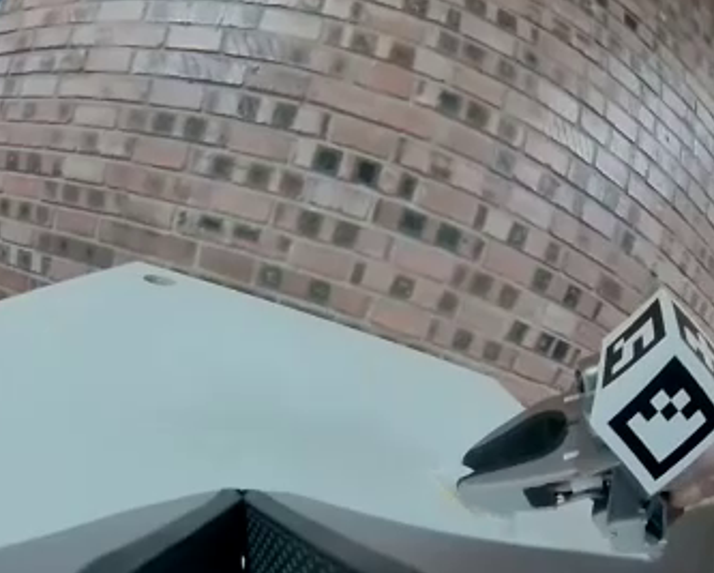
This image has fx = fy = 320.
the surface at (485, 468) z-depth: 24.2 centimetres
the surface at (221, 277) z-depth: 60.1 centimetres
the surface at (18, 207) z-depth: 47.4 centimetres
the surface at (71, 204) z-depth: 50.9 centimetres
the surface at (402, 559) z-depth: 6.2 centimetres
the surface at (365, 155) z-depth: 61.0 centimetres
